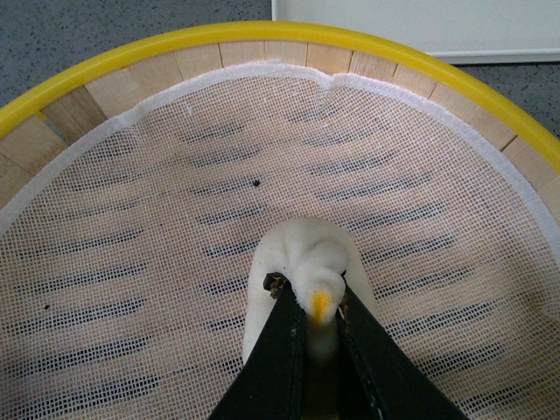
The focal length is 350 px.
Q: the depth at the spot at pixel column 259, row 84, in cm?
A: 14.4 cm
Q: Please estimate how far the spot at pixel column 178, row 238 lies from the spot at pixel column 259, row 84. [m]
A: 0.070 m
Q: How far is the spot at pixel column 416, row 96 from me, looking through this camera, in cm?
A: 13.1 cm
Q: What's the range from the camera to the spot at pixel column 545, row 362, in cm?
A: 11.0 cm
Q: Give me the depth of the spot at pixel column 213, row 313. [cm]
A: 12.0 cm
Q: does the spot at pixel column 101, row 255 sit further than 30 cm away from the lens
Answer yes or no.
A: No
